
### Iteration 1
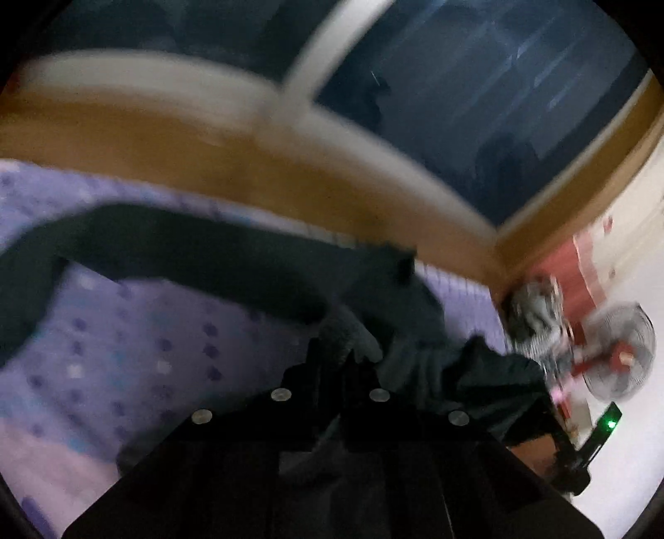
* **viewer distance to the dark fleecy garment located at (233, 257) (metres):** 0.244
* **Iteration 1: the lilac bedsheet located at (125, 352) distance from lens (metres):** 0.148
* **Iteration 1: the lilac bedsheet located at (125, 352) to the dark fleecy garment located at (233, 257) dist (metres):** 0.140

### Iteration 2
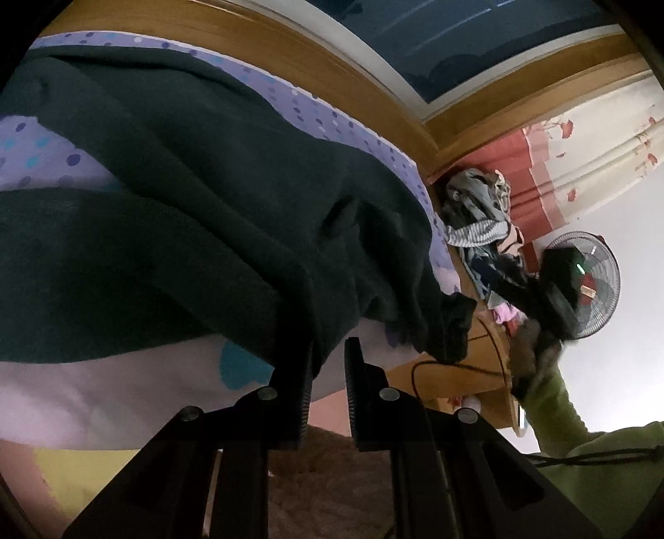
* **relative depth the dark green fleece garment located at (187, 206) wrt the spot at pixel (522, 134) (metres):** -0.344
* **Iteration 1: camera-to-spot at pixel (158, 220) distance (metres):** 0.207

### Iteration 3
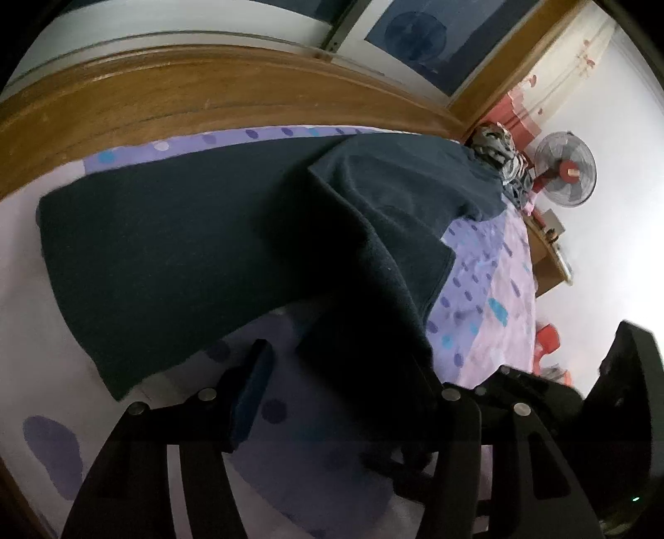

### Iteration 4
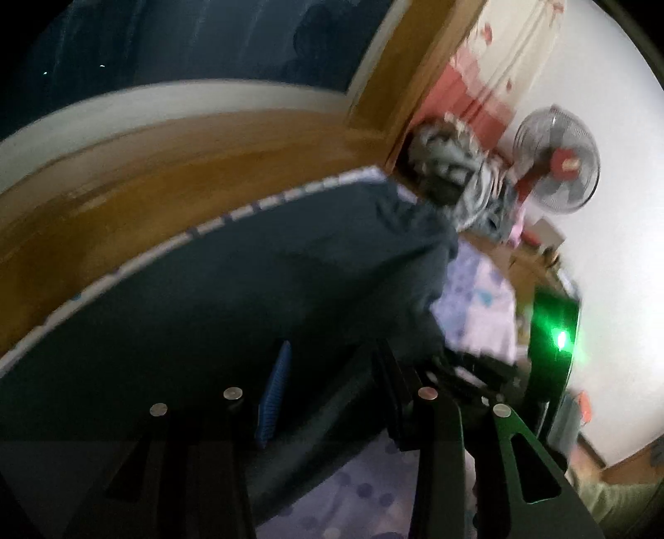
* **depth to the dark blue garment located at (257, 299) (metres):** 0.201
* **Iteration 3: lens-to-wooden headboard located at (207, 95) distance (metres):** 0.138
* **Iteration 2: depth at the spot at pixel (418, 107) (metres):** 0.532
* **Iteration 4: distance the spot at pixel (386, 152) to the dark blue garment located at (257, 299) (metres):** 0.507
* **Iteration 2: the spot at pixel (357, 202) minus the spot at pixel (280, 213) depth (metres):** 0.050
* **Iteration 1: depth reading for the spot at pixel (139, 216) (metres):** 0.193
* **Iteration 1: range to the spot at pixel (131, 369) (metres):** 0.146
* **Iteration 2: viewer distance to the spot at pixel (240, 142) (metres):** 0.187
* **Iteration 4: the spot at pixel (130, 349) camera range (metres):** 0.130
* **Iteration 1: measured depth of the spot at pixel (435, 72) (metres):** 0.277
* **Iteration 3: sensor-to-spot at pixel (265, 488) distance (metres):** 0.088
